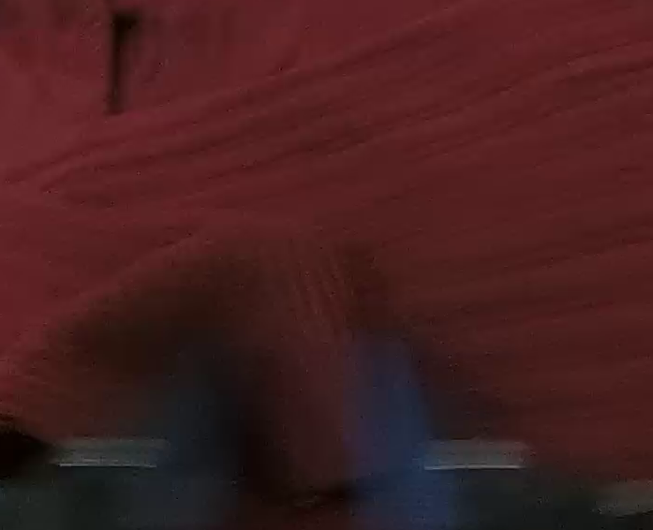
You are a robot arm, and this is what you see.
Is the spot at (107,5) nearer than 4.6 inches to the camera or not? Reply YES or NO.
NO
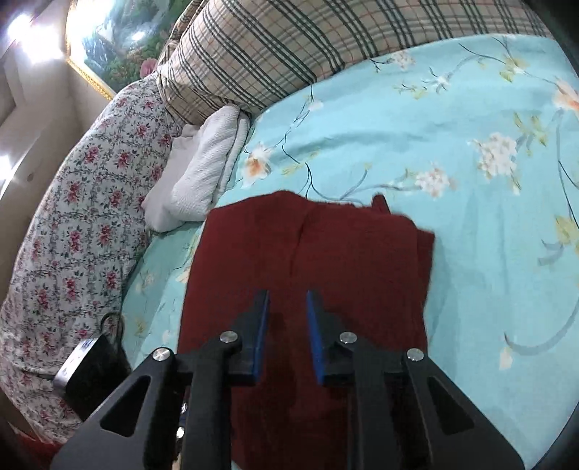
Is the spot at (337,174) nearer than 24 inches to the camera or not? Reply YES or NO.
YES
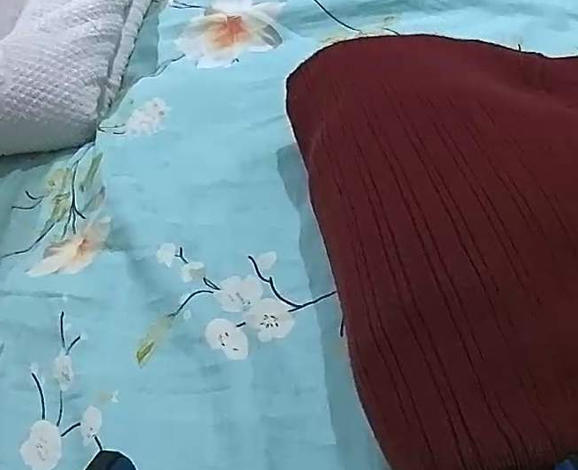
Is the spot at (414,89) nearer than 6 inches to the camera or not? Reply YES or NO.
NO
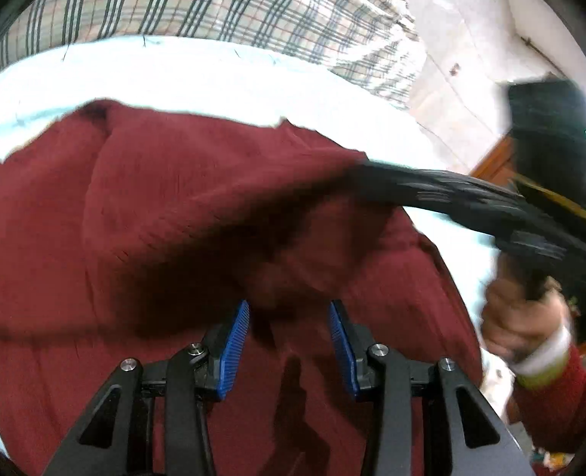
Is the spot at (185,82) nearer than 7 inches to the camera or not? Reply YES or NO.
NO
